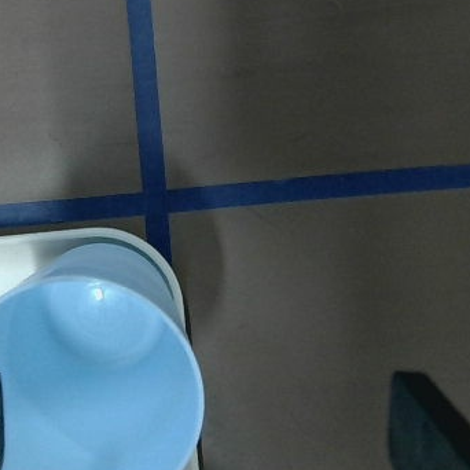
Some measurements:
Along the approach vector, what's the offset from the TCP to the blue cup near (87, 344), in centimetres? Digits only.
10.7
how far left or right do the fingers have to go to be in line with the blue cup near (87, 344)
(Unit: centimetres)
left 4.1
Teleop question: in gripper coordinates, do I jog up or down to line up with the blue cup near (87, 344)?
down
